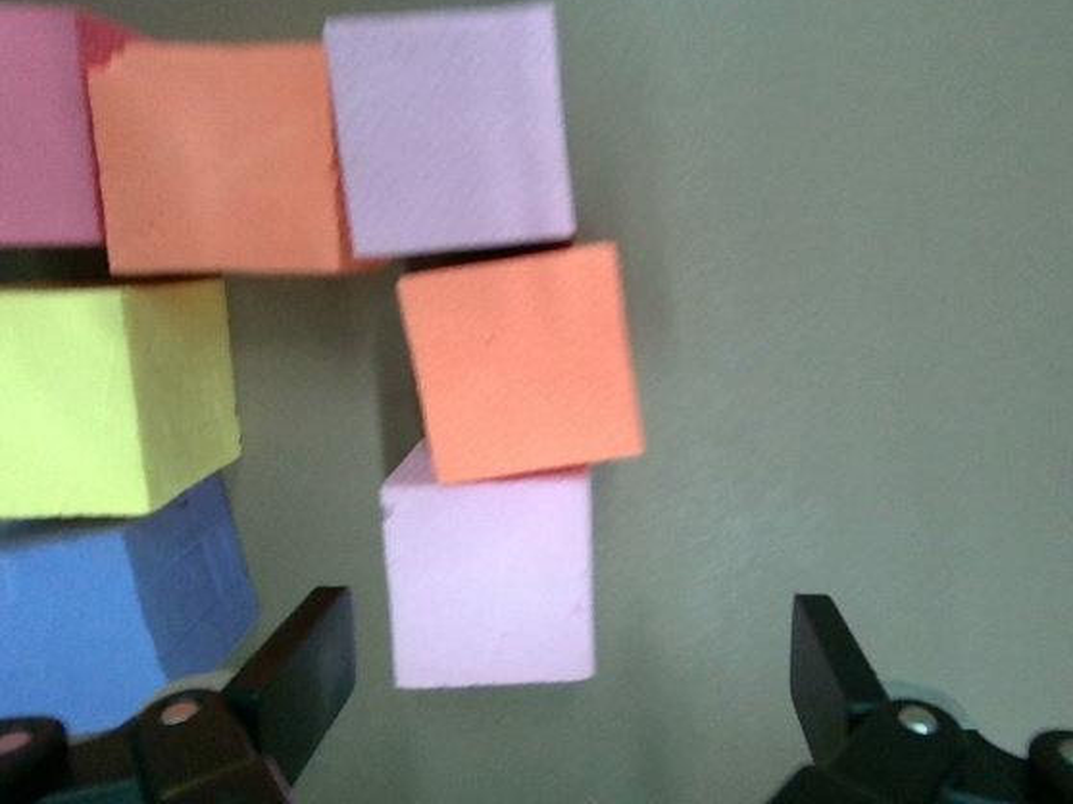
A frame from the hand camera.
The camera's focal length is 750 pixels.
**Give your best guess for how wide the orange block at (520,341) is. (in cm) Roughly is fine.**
6 cm

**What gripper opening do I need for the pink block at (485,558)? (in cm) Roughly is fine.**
6 cm

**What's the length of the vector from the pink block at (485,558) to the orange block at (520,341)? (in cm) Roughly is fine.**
6 cm

